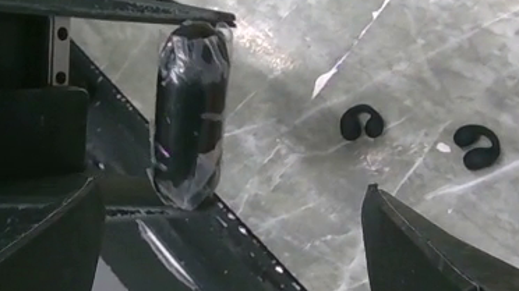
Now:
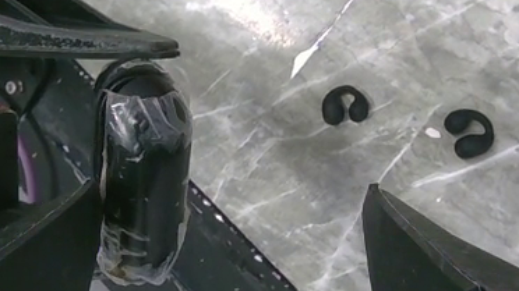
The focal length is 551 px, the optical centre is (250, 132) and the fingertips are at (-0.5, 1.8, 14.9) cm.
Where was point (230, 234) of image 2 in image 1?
[253, 246]
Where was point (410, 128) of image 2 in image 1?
[423, 143]
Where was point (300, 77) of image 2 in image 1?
[321, 97]
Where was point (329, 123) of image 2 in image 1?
[347, 139]
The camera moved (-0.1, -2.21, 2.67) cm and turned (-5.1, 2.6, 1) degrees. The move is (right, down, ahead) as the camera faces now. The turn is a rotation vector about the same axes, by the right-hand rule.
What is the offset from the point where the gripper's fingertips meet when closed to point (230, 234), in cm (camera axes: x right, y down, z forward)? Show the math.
In image 1: (253, 246)
Lens distortion: small
With the camera's turn undone = (253, 246) rotated by (5.1, -2.6, -1) degrees = (230, 196)
Parallax in y = 196 - 234 = -38 px
Pixels from centre = 196 - 132 = 64 px
Depth = (focal length * move down - pixels from centre * move ahead) / parallax = (551 * (-2.21) - 64 * 2.67) / (-38) = (-1217.71 - 170.88) / (-38) = -1388.59 / (-38) = 36.5 cm
Right of the camera = (x - centre x) * depth / focal length = (230 - 250) * 36.5 / 551 = -1.3 cm
Down from the camera = (y - centre y) * depth / focal length = (234 - 132) * 36.5 / 551 = 6.8 cm
From the fingertips = (right, down, depth) - fingertips = (-1.3, 6.8, 36.5) - (-0.5, 1.8, 14.9) = (-0.8, 5.0, 21.6) cm
Between the fingers? no
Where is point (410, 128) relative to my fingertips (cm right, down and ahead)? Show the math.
In image 1: (423, 143)
Lens distortion: small
With the camera's turn undone = (423, 143) rotated by (5.1, -2.6, -1) degrees = (396, 91)
Parallax in y = 91 - 128 = -37 px
Pixels from centre = 91 - 132 = -41 px
Depth = (focal length * move down - pixels from centre * move ahead) / parallax = (551 * (-2.21) - (-41) * 2.67) / (-37) = (-1217.71 - (-109.47)) / (-37) = -1108.24 / (-37) = 30.0 cm
Right of the camera = (x - centre x) * depth / focal length = (410 - 250) * 30.0 / 551 = 8.7 cm
Down from the camera = (y - centre y) * depth / focal length = (128 - 132) * 30.0 / 551 = -0.2 cm
From the fingertips = (right, down, depth) - fingertips = (8.7, -0.2, 30.0) - (-0.5, 1.8, 14.9) = (9.2, -2.0, 15.1) cm
Between the fingers? no
